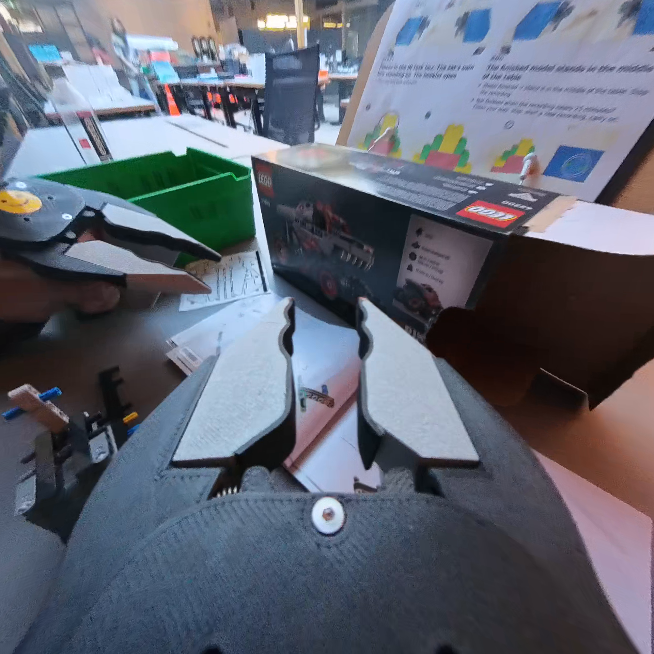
Q1. In this picture, how far from the camera is the printed poster board near (513, 88)?
1. 0.160 m
2. 0.589 m
3. 0.247 m
4. 0.382 m
A1. 3

Q2. what depth is the green two-compartment bin near (184, 198) at
1. 0.347 m
2. 2.274 m
3. 1.215 m
4. 0.649 m
A2. 1

Q3. whats closer to the camera the sticker sheet near (230, 279) or the point at (31, 554)
1. the sticker sheet near (230, 279)
2. the point at (31, 554)
A3. 2

Q4. How long would a straight line from the point at (572, 640) to the printed poster board near (513, 88) be?
1. 0.511 m
2. 0.358 m
3. 0.176 m
4. 0.251 m
A4. 2

Q5. Tell me how far into the scene the point at (218, 15) sits, measured from the camera.
1. 24.464 m
2. 14.330 m
3. 8.394 m
4. 4.917 m
A5. 4

Q6. From where this photo was taken, how far away is the point at (260, 193)?
1. 0.308 m
2. 0.659 m
3. 1.413 m
A6. 1

